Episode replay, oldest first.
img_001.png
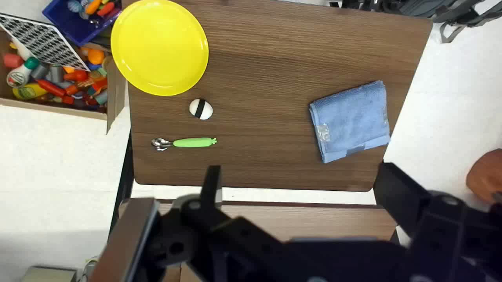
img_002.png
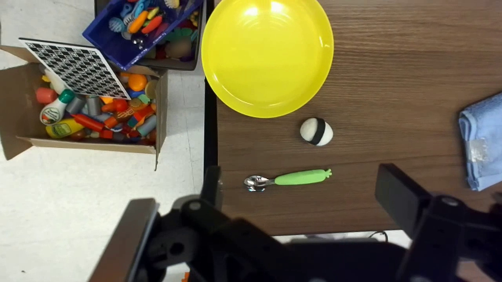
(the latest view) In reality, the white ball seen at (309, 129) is 5.0 centimetres wide.
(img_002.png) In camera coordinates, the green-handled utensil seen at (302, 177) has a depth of 48.3 centimetres.
